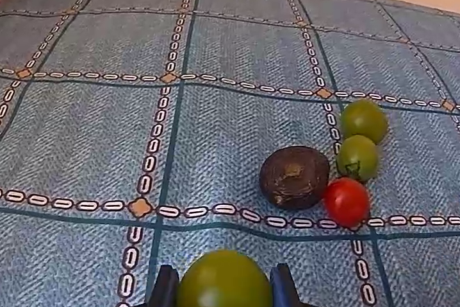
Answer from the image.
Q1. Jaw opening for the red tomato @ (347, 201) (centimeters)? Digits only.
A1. 2.9

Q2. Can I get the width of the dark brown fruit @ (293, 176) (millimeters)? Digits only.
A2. 39

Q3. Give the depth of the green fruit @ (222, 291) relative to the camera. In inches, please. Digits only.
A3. 4.2

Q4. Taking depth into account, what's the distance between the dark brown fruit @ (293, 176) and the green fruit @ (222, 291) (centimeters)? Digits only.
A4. 12.5

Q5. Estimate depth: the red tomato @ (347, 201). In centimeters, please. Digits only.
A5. 21.5

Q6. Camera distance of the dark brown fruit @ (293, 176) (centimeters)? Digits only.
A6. 22.1

